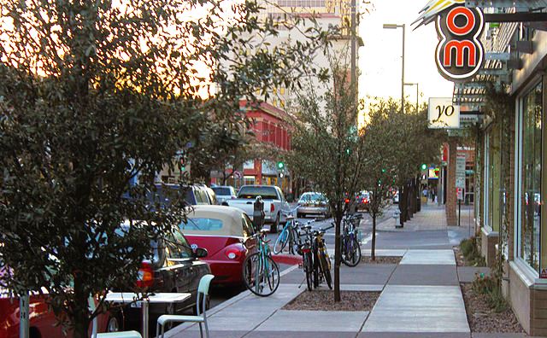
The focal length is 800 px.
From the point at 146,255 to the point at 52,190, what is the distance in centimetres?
85

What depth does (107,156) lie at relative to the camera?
4.95 metres

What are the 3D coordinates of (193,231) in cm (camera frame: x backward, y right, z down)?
(-1470, -147, 115)

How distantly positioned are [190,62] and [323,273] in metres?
9.17

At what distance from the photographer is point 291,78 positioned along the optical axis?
531 centimetres

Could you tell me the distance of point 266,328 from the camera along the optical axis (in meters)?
10.1

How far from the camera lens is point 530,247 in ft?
31.6

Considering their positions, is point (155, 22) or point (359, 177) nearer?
point (155, 22)

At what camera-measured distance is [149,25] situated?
502 centimetres

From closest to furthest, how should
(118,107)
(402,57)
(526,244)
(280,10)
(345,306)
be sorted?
(118,107)
(280,10)
(526,244)
(345,306)
(402,57)

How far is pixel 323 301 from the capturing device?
1260 cm

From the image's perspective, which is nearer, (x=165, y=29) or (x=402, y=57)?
(x=165, y=29)

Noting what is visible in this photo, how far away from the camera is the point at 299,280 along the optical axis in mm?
15602

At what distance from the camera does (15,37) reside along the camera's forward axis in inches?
195

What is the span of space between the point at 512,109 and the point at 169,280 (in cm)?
555

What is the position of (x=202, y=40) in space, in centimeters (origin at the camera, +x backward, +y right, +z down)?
(-521, -46, -84)

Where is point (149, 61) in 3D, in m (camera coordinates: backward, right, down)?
(-5.00, -0.78, -0.67)

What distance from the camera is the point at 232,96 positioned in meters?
5.07

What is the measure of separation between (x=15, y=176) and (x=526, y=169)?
7.20 m

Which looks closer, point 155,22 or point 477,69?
point 155,22

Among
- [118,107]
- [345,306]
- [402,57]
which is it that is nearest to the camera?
[118,107]

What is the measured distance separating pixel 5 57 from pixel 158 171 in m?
1.17

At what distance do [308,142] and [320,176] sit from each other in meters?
0.60
